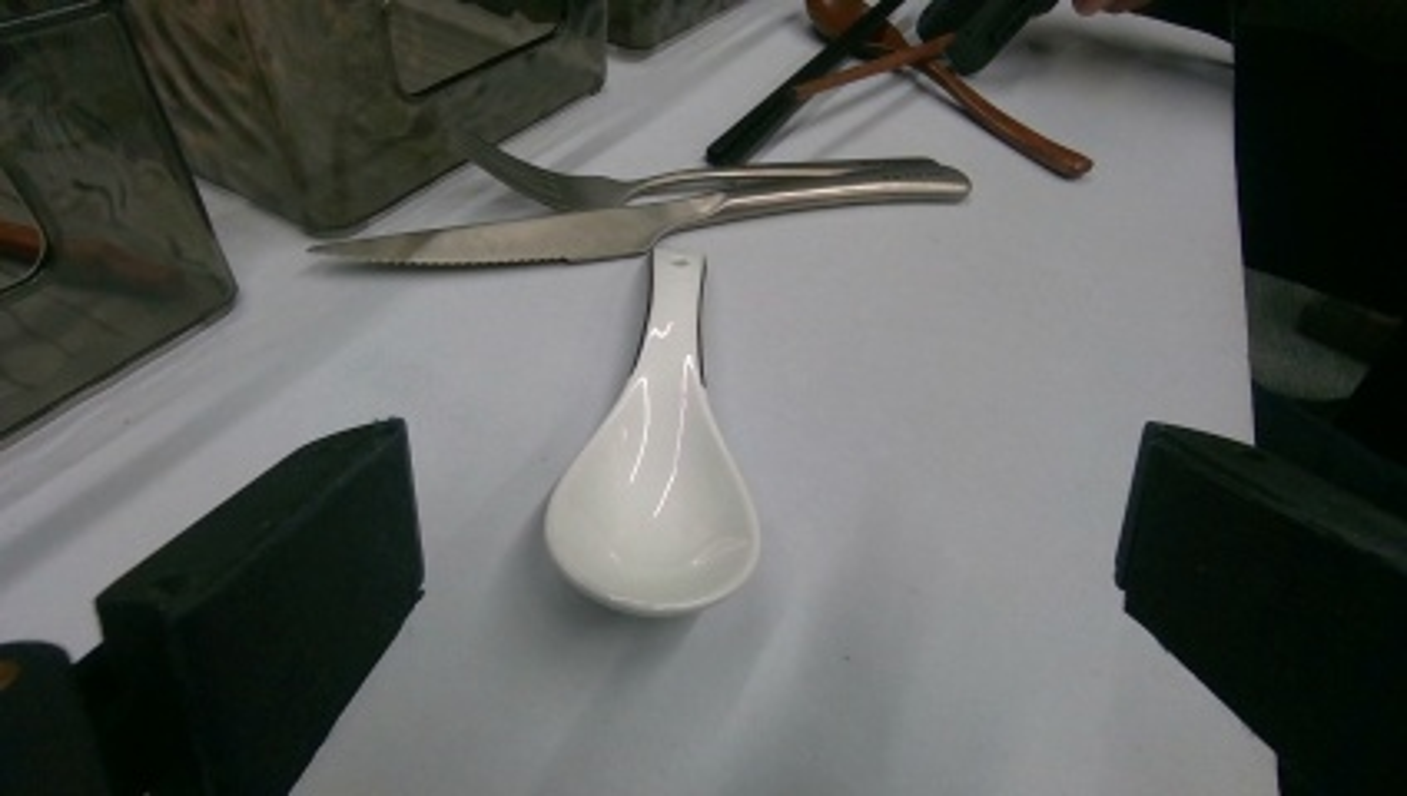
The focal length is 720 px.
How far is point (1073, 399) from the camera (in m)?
0.211
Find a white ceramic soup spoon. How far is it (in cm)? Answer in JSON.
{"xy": [652, 499], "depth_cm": 15.5}
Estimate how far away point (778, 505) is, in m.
0.172
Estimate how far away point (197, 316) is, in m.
0.183
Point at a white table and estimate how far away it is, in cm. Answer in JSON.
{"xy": [927, 462], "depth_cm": 18.7}
